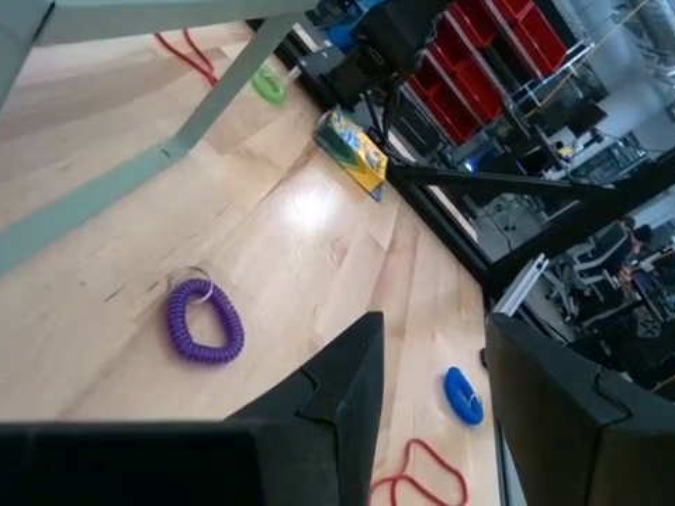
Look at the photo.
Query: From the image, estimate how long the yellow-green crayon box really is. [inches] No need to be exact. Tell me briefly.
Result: around 4 inches
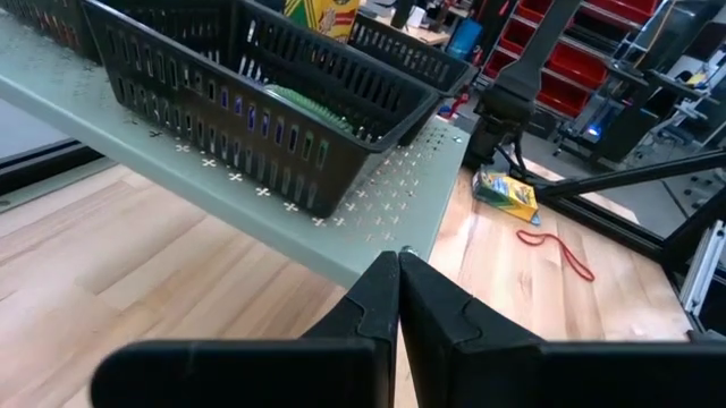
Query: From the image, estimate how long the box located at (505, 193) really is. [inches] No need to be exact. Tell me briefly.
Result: around 4 inches
